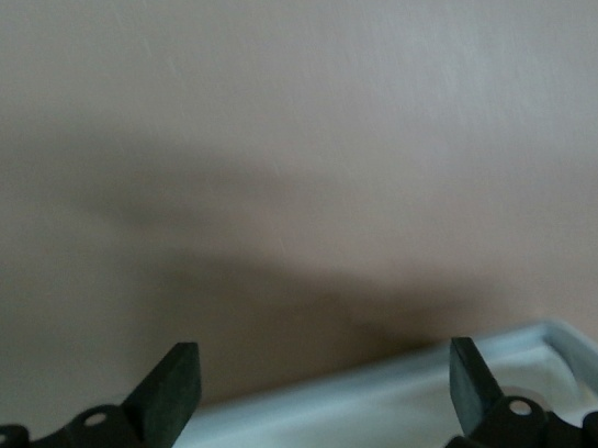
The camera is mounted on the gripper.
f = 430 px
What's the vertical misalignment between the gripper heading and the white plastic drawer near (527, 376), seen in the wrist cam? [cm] About 5.8 cm down.
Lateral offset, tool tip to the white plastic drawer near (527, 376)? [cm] Probably 11.4 cm to the right.
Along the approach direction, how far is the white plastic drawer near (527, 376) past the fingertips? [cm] 8.5 cm forward.
